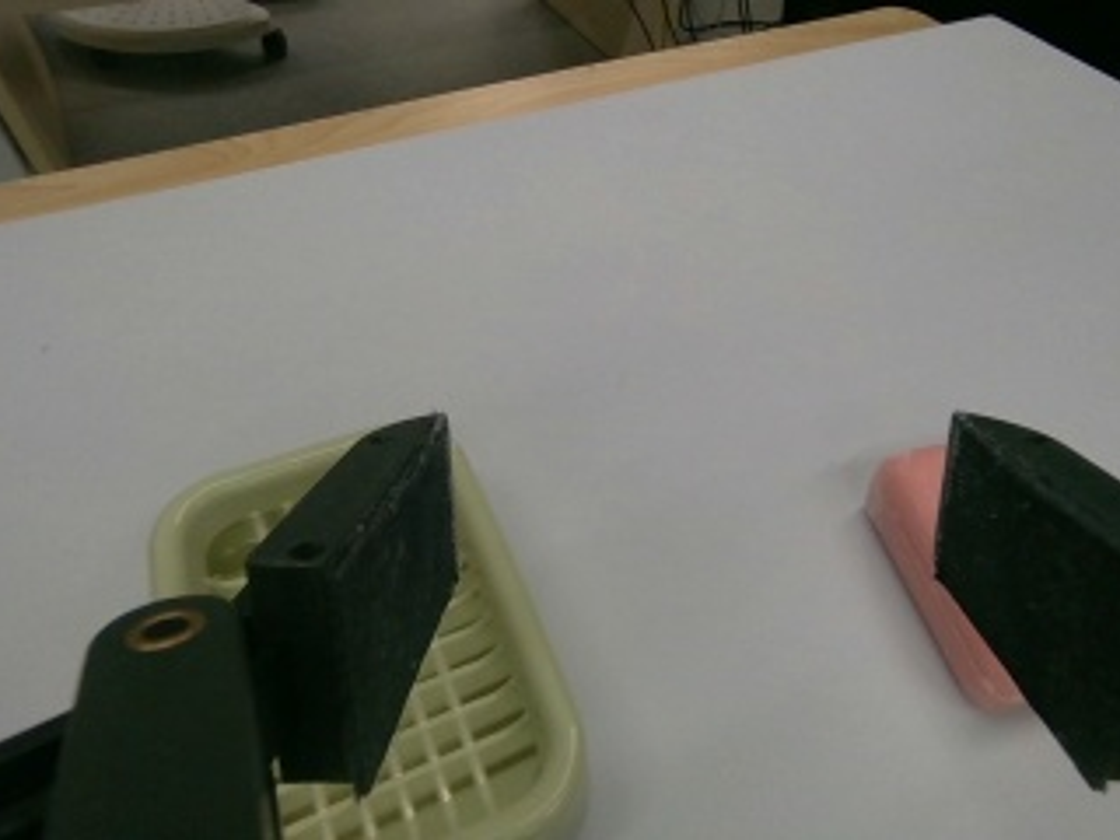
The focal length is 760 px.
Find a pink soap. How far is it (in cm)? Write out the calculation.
Pixel: (911, 474)
Endpoints: (897, 455), (977, 705)
Apparent size = √((977 − 897)² + (705 − 455)²) = 262 px
Actual size ≈ 7.4 cm
Distance from the camera = focal length × actual size ÷ apparent size = 760 × 7.4 ÷ 262 = 21.5 cm
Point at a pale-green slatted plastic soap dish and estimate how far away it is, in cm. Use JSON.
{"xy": [481, 768], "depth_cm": 18.1}
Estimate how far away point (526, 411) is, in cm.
27.4
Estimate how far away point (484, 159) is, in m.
0.376
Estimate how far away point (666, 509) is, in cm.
25.0
